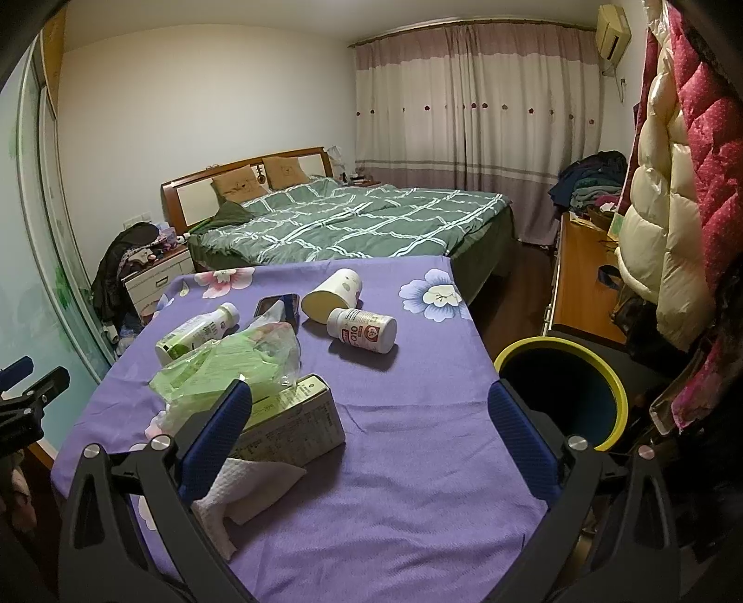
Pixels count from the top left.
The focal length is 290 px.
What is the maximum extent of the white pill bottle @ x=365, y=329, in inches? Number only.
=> 3.7
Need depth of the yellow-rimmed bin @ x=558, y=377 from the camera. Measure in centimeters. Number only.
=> 41.9
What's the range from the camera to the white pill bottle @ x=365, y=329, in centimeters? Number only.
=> 35.0
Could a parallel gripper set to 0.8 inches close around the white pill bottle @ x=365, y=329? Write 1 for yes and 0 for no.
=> 0
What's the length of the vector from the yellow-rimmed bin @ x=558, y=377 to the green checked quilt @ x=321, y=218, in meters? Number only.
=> 1.528
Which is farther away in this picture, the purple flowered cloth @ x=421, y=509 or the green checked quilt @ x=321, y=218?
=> green checked quilt
